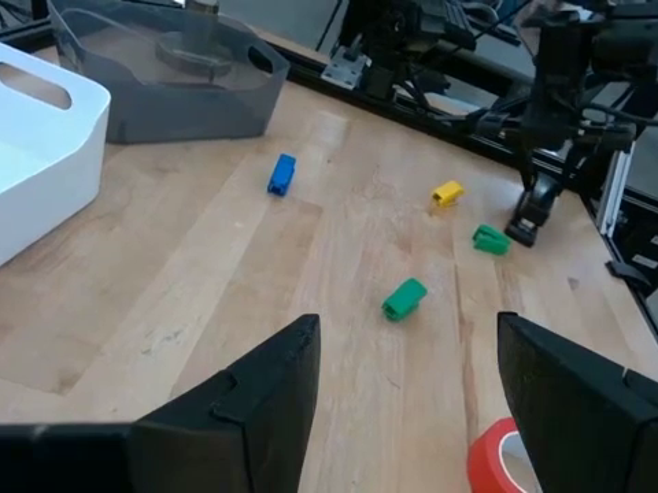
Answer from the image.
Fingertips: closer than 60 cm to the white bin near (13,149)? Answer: yes
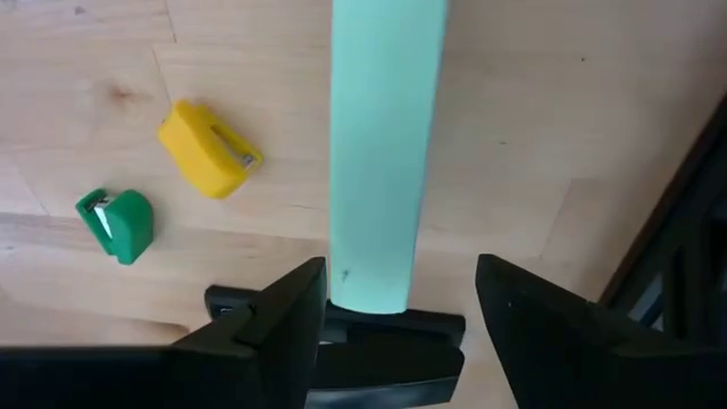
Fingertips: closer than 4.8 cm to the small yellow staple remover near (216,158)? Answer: no
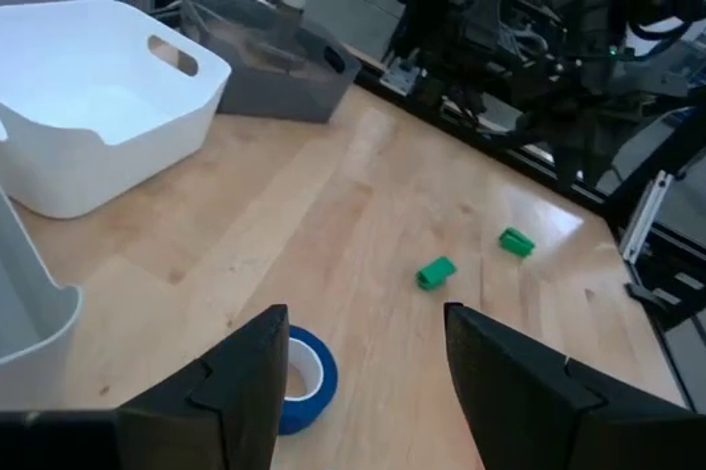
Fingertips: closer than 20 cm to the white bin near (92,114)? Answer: no
